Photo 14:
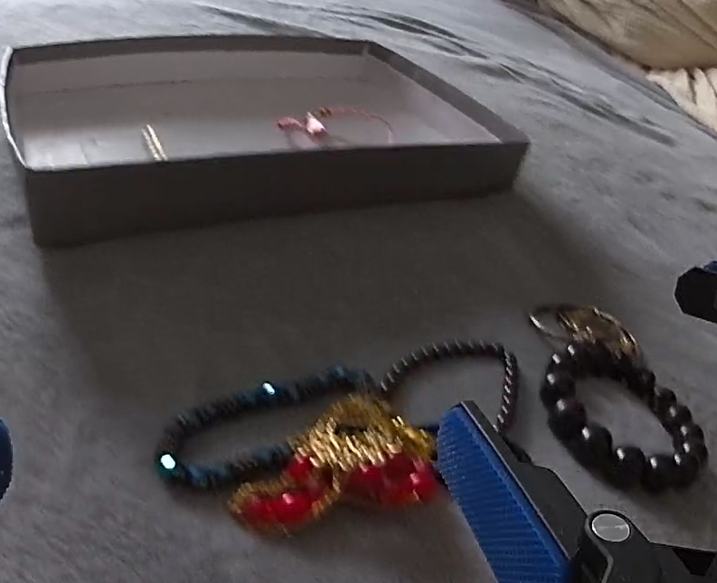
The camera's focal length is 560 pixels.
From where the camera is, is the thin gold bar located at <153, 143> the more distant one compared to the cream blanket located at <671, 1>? No.
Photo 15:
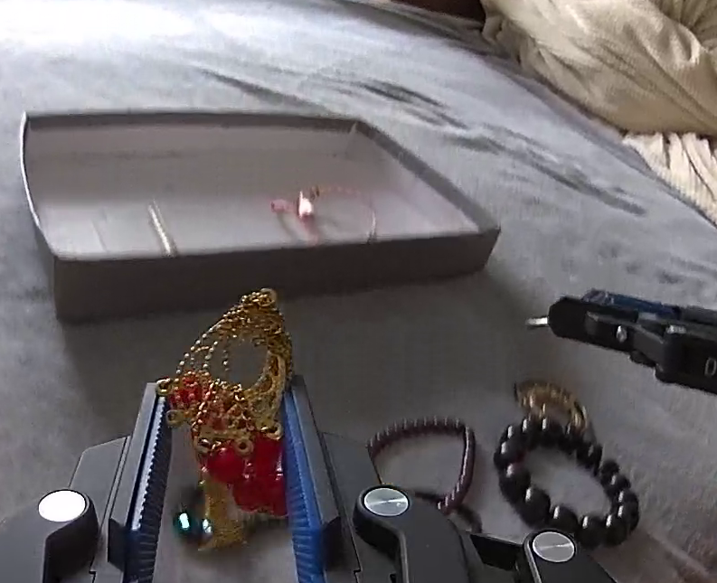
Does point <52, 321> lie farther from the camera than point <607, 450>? No.
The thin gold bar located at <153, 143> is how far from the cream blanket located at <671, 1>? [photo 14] 1.034 m.
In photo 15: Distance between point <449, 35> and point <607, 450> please 1.190 m.
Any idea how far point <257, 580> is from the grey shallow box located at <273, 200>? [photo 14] 0.174 m.
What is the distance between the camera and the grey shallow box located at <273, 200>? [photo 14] 0.254 m.
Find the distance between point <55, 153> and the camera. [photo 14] 0.260 m.
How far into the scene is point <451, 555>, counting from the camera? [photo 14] 0.141 m.
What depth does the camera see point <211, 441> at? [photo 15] 0.125 m.
